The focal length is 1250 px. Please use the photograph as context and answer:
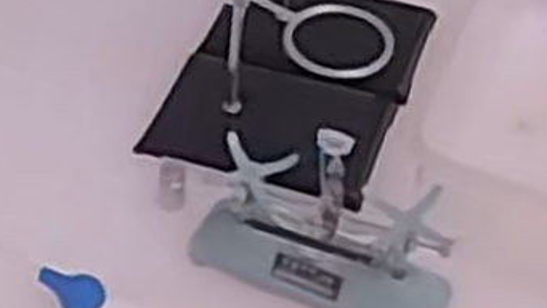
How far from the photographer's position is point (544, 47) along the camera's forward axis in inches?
46.25

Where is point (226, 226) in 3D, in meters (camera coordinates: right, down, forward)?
(-0.035, 0.054, 0.930)

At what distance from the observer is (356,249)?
0.919 metres

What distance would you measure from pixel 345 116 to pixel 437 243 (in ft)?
0.959

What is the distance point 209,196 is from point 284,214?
77mm

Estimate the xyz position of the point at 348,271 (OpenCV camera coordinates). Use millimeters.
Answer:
(55, 86, 927)

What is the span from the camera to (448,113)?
111.6cm

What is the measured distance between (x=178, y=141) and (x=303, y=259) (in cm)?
17.4

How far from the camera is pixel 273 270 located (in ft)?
3.088

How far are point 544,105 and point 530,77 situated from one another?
34 mm

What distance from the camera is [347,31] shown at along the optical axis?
37.60 inches

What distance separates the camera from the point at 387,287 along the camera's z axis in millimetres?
930

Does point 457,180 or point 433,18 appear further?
point 433,18

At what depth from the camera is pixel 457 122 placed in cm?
110.4

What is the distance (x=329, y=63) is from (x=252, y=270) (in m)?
0.165

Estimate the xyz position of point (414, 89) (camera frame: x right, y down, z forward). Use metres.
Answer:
(0.123, -0.057, 1.117)

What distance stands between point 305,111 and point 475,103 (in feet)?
0.497

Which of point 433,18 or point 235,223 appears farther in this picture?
point 433,18

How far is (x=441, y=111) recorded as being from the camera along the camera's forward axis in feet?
3.666

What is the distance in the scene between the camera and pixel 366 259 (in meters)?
0.897

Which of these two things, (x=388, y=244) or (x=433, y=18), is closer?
(x=388, y=244)
